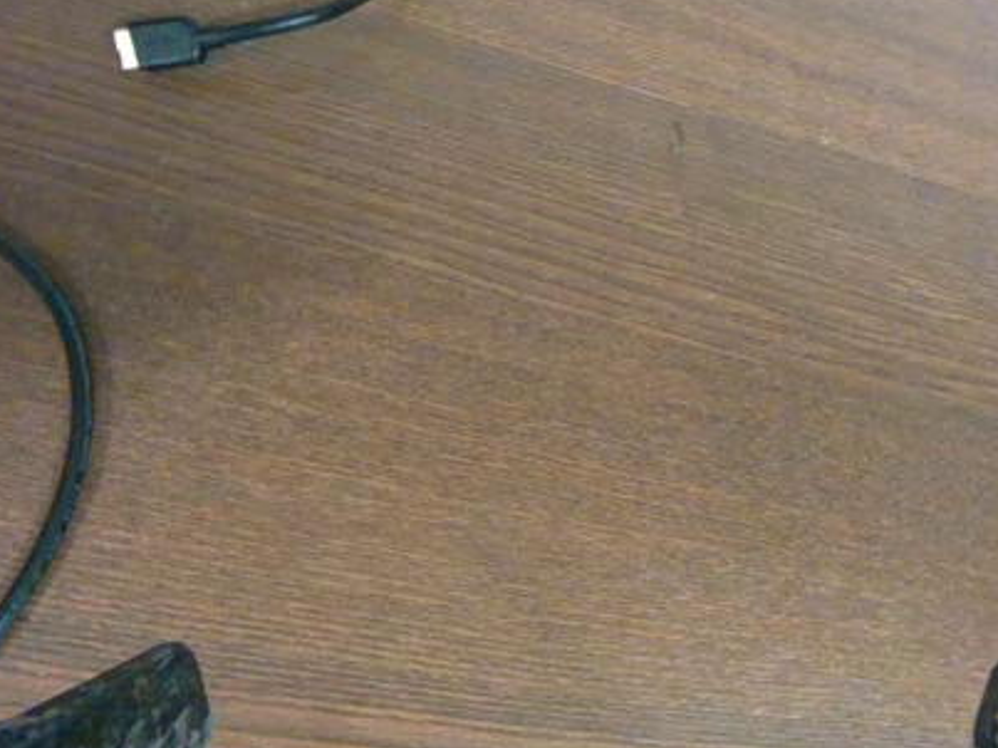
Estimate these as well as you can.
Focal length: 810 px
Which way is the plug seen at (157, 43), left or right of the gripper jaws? Left
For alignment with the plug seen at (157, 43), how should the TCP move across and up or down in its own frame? Left 15.4cm, up 6.6cm
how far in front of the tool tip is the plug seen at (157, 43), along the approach About 22.8cm
